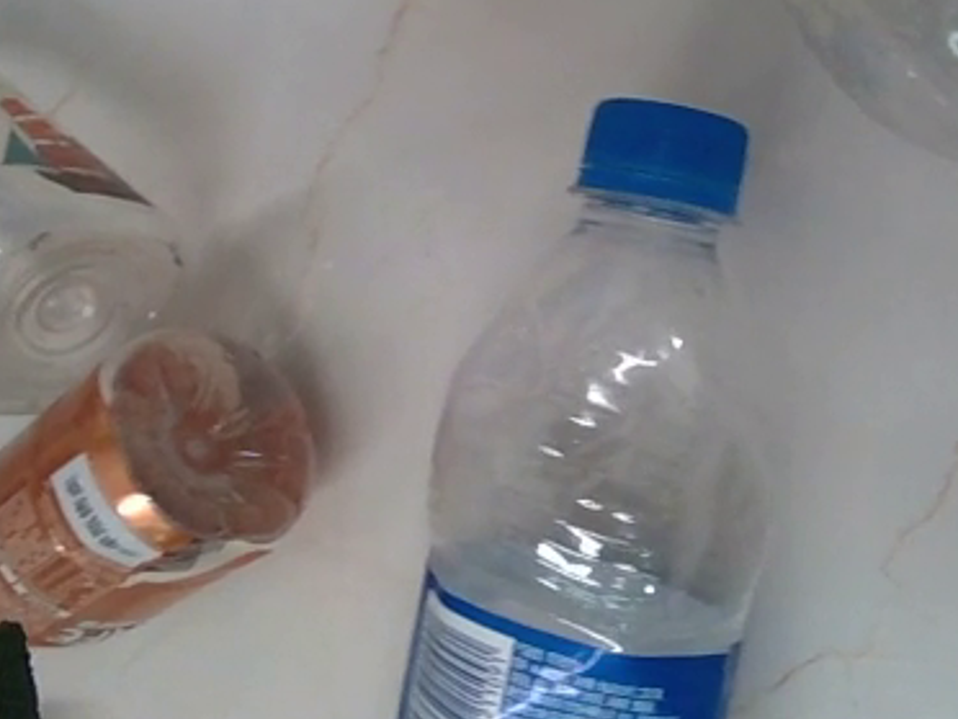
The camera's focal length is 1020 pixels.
(1) If this image were shown on a transparent display and viewed from its back, is the white-labelled bottle seen at 14,261 to the right or left of the blue-labelled bottle seen at 601,514?
Solution: right
(2) If an outpainting tool extended the scene outward past the white-labelled bottle seen at 14,261, away from the blue-labelled bottle seen at 601,514, which border would grow, left or right?
Solution: left
